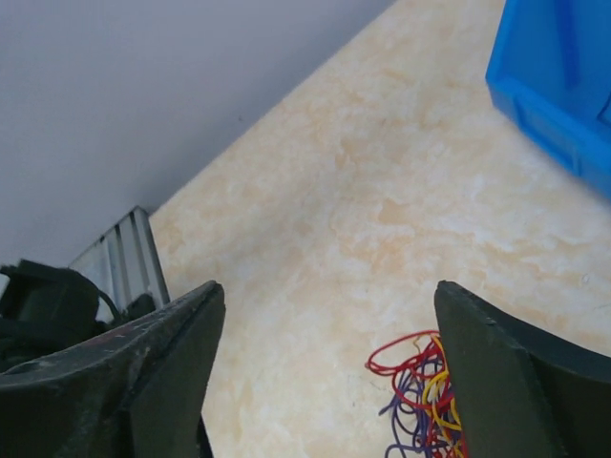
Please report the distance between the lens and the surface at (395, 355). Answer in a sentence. The camera is separated from the surface at (395, 355) by 0.295 meters.
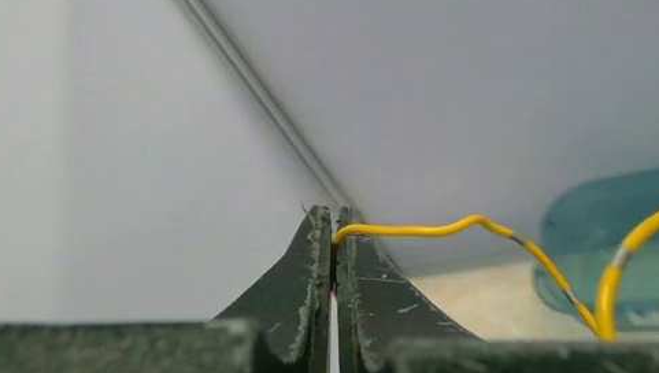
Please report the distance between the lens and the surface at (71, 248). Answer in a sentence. The camera is separated from the surface at (71, 248) by 0.737 meters.
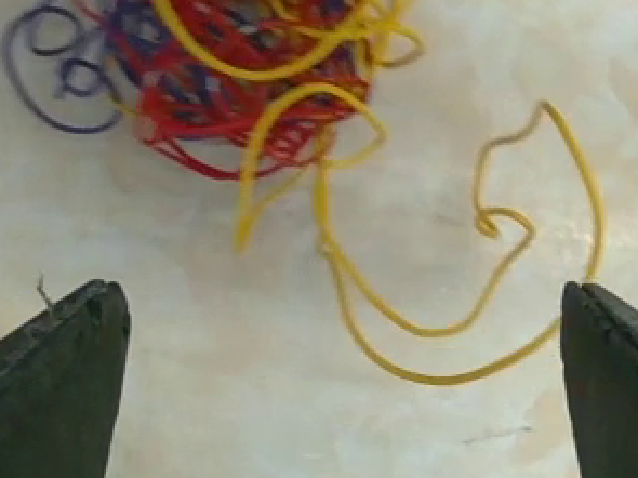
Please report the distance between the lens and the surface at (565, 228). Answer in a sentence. The camera is separated from the surface at (565, 228) by 0.269 meters.
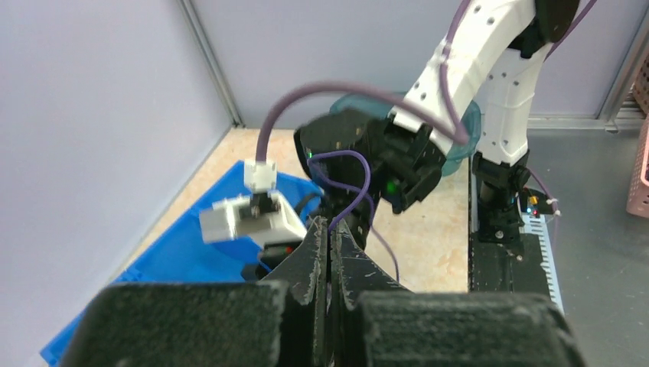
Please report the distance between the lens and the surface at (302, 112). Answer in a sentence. The camera is separated from the surface at (302, 112) by 1.015 meters.
